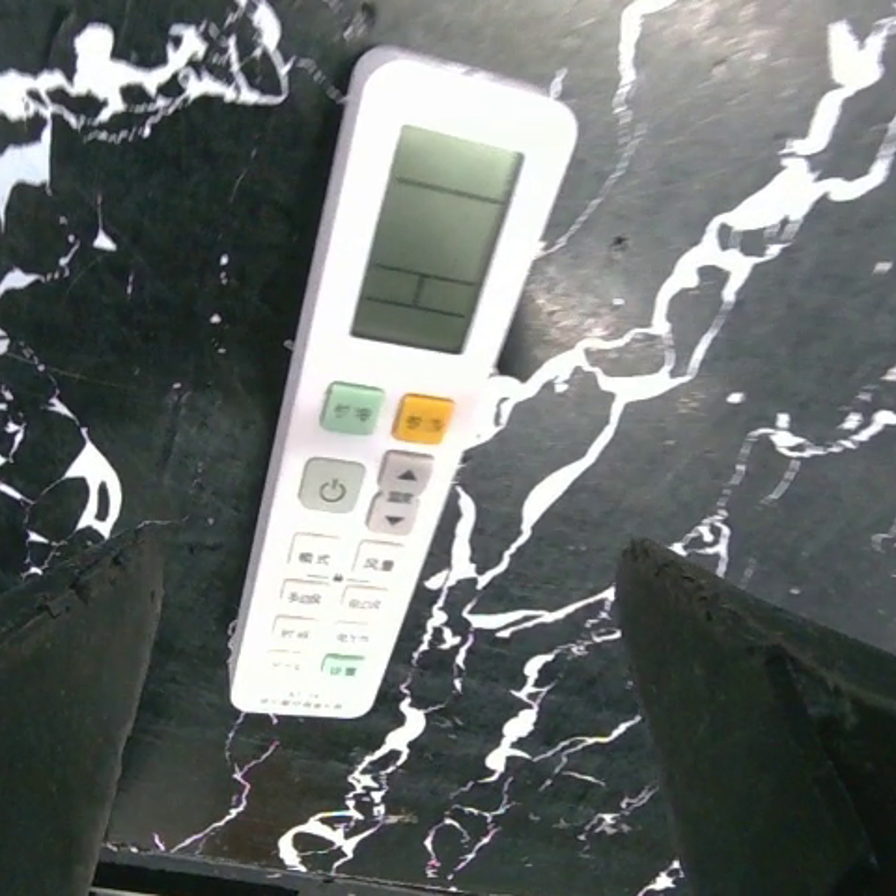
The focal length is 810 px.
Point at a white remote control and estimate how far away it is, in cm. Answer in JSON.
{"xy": [460, 139], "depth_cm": 12.8}
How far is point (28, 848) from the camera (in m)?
0.096
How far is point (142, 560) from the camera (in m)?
0.143
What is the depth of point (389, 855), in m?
0.274
